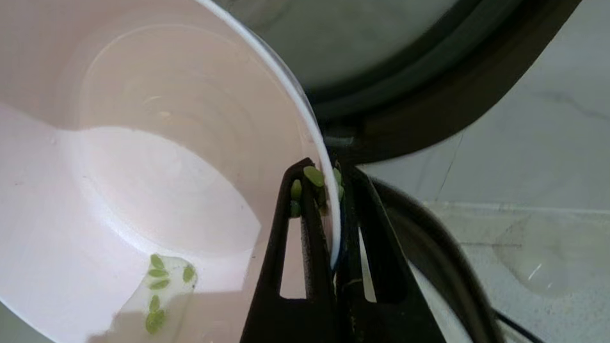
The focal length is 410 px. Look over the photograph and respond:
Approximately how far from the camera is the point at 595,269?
0.46 meters

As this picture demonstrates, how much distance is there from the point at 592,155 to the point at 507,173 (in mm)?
80

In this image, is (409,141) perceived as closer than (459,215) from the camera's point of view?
Yes

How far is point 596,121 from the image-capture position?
0.41 m

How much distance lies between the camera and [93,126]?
18.3 cm

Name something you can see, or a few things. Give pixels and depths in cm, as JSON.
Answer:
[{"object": "bowl", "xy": [87, 178], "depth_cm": 19.3}]

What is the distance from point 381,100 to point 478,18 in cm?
5.5

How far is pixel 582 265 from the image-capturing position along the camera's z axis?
45.7 cm

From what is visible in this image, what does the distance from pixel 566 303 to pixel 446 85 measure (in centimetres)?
35.0

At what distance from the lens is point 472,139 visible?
0.42 meters

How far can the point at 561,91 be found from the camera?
1.277 ft

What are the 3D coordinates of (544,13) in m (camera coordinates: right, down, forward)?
(0.089, -0.059, 0.160)

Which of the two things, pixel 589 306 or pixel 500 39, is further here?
pixel 589 306

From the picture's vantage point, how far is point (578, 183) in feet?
1.48

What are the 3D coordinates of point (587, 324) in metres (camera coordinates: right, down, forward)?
(0.273, 0.148, 0.403)

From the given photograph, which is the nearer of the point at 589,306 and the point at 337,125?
the point at 337,125

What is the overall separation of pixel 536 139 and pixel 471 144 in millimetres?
62

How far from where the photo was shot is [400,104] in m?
0.21
